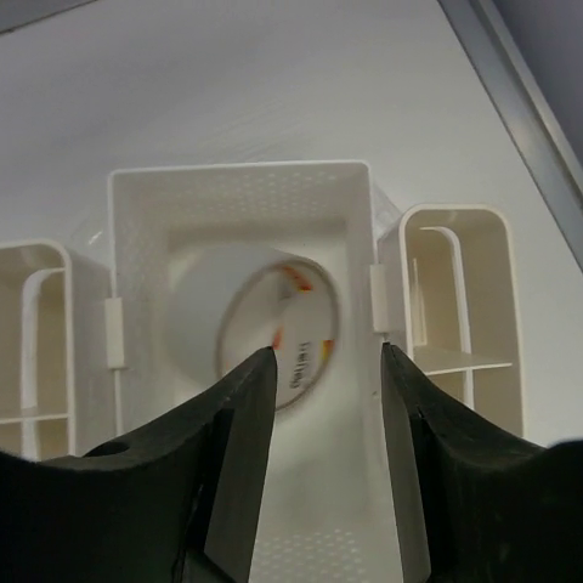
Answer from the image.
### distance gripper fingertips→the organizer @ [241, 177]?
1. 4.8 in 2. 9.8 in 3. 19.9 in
1

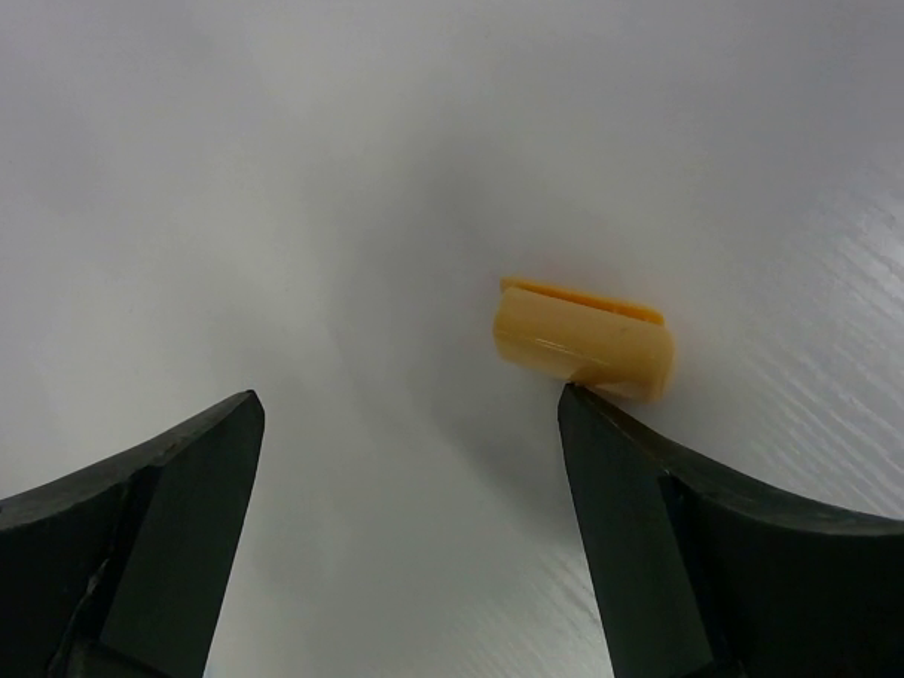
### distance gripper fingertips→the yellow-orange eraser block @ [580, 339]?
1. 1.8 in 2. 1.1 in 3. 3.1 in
1

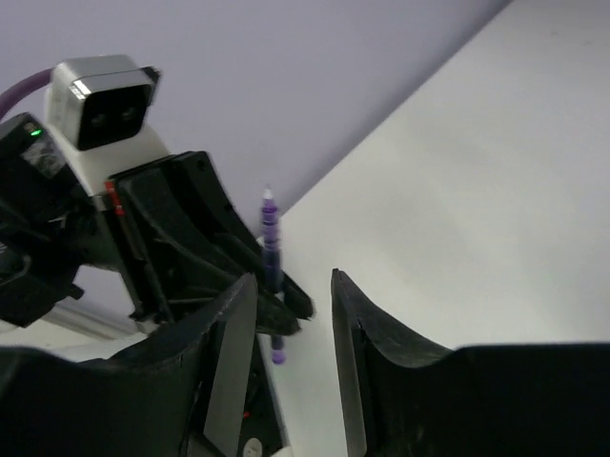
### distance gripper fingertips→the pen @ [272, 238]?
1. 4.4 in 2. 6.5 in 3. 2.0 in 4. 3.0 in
3

